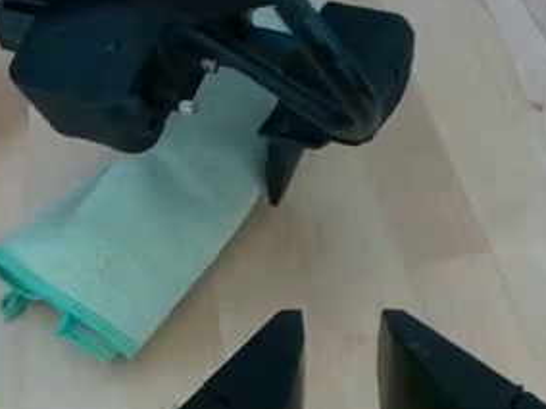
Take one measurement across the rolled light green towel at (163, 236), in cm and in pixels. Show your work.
True size ~ 6.7 cm
Opposite edges: (108, 167), (197, 280)
Size in the image = sqrt((197 - 108)**2 + (280 - 167)**2) = 144 px
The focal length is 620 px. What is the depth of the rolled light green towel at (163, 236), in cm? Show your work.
Depth = focal length * true size / size in the image = 620 * 6.7 / 144 = 28.8 cm
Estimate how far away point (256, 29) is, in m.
0.243
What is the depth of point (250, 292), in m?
0.311
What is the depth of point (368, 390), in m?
0.283
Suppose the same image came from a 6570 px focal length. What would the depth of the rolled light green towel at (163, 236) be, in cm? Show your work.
Depth = focal length * true size / size in the image = 6570 * 6.7 / 144 = 305.7 cm
